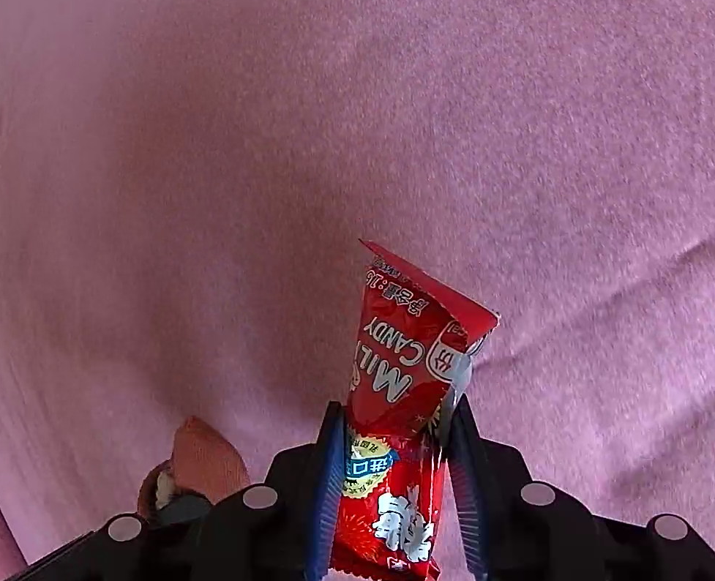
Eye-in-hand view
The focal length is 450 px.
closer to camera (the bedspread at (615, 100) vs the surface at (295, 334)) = The bedspread at (615, 100)
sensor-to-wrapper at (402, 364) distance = 10 centimeters
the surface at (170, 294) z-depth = 23 centimeters
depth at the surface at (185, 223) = 22 centimeters
